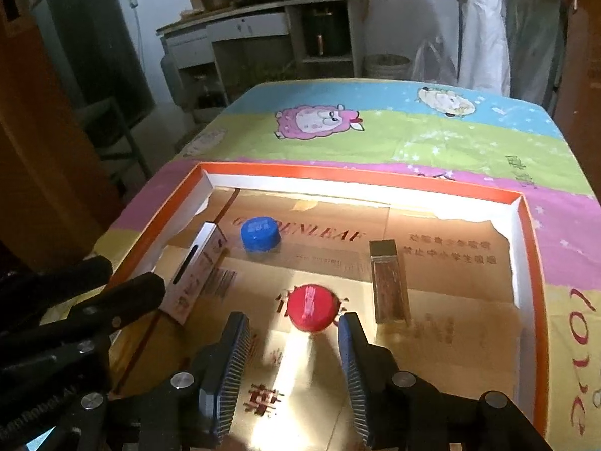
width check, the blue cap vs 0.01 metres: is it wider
Yep
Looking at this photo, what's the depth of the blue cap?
About 0.236 metres
